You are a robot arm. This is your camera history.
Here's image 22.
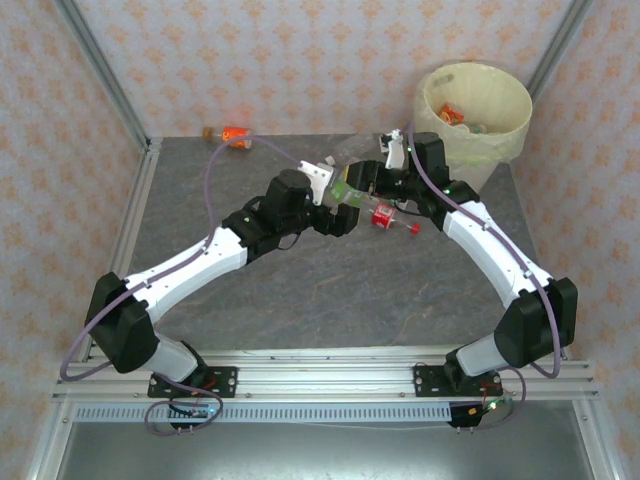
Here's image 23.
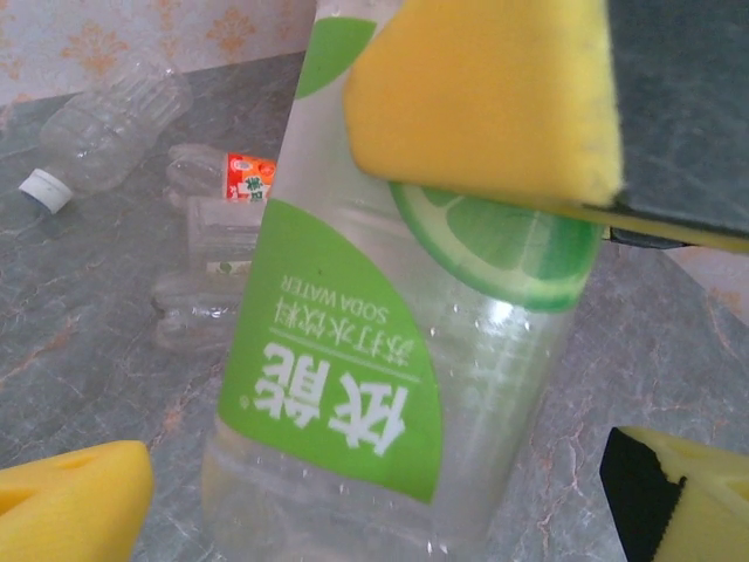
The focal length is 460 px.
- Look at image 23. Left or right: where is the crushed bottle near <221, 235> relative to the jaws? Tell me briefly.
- Going by the photo, left.
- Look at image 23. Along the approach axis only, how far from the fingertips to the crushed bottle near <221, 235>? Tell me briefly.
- The crushed bottle near <221, 235>: 25.3 centimeters.
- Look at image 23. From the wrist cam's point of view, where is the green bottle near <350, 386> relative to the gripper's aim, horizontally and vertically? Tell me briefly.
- Jog 0.4 centimeters to the left and 2.7 centimeters up.
